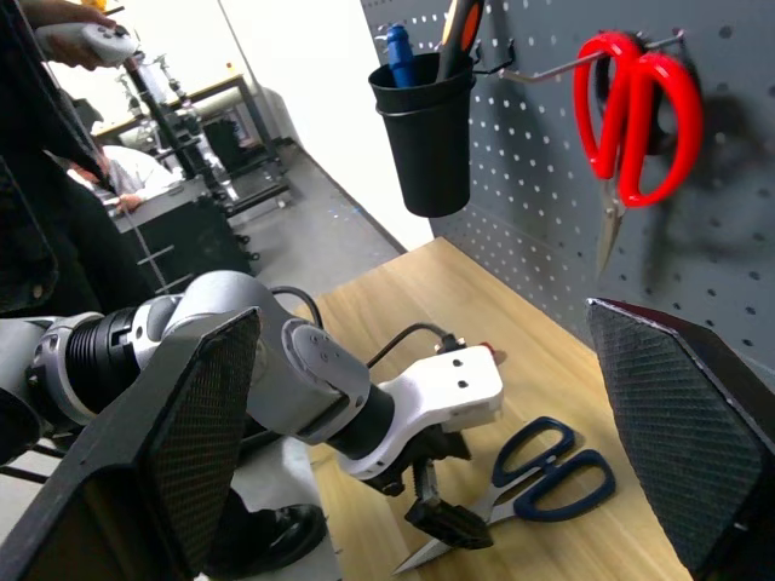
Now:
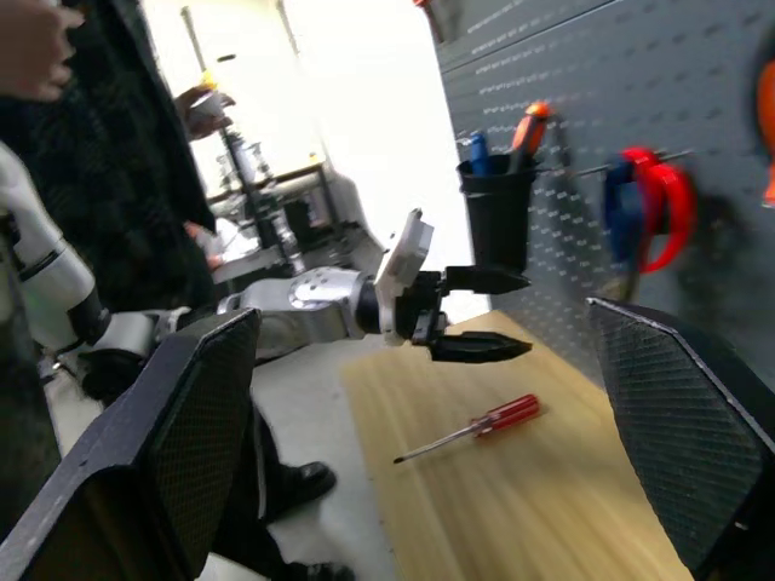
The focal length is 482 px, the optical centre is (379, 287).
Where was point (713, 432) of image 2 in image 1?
on the gripper
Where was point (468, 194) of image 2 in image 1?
[387, 114]
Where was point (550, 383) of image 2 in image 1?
[504, 323]
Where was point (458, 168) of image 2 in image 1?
[371, 80]
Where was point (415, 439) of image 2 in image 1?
hidden
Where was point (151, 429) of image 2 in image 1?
on the gripper
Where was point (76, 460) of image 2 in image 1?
on the gripper
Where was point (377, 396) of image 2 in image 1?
hidden
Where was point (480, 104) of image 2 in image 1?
out of view
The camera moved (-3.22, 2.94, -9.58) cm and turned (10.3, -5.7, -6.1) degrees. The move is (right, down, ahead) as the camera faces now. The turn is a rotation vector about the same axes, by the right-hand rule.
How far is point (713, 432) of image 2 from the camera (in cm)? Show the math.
Same point in image 1: it moves with the camera, so can't triangulate
Depth by eye ≈ 6.6 cm
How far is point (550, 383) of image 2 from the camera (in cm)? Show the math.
Same point in image 1: (504, 323)
Lens distortion: small
With the camera's turn undone = (504, 323) rotated by (-10.3, 5.7, 6.1) degrees = (552, 432)
Shift in y = 432 - 383 = 49 px
Pixels from centre = 432 - 287 = 145 px
Depth = (focal length · move down - pixels from centre · move ahead) / shift = (482 · 2.94 - 145 · (-9.58)) / 49 = (1417.08 - (-1389.1)) / 49 = 2806.18 / 49 = 57.3 cm
